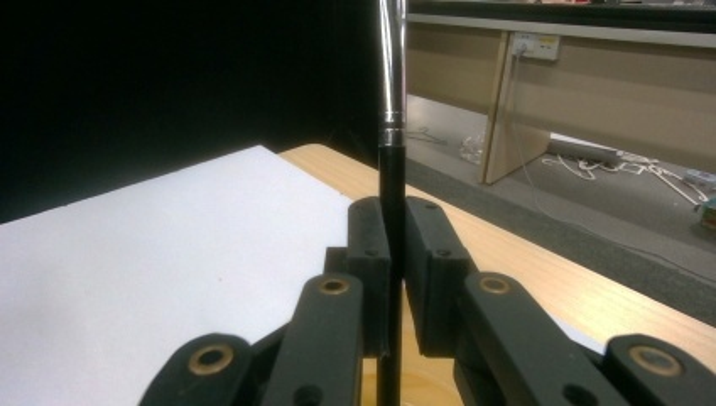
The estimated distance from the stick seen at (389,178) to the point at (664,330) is 0.31 meters.
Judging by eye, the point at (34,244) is 0.35 meters from the camera.
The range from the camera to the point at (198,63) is 0.80 meters.
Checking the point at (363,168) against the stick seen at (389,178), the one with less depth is the stick seen at (389,178).
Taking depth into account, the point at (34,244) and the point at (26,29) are 0.41 meters apart.
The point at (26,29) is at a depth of 0.56 meters.
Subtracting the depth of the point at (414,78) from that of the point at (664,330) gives -1.63 meters.
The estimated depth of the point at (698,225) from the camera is 1.49 meters.
